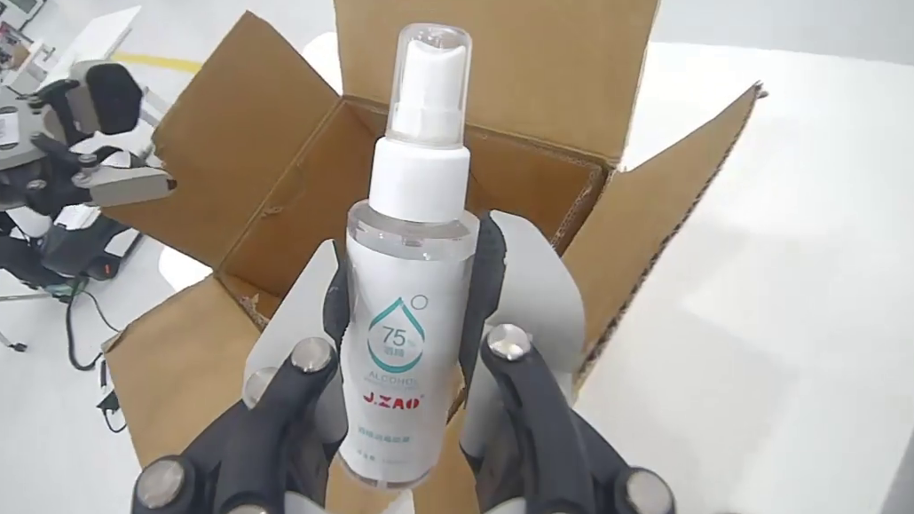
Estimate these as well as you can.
which of the spray bottle and the box near (266, 154) does the camera see from farther away
Answer:
The box.
For a two-finger grasp, how wide is the spray bottle?
Answer:
3.4 centimetres.
How long do you think the spray bottle is?
Answer:
13.6 centimetres.
Judging from the image, how far is the spray bottle near (413, 236) from the box near (266, 154)?
Answer:
37.3 centimetres.
